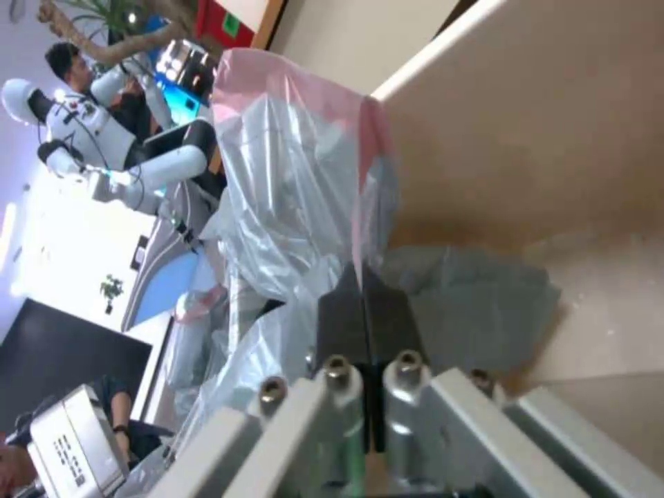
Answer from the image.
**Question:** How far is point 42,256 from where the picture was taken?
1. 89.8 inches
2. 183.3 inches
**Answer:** 2

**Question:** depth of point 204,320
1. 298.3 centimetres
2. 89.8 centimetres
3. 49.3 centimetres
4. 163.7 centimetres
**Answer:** 2

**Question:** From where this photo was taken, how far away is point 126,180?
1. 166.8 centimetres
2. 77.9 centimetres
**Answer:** 1

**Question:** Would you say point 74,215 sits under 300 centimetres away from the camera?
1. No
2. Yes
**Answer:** 1

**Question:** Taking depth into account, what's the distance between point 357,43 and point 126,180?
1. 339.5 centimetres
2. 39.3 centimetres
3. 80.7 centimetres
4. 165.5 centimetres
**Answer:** 4

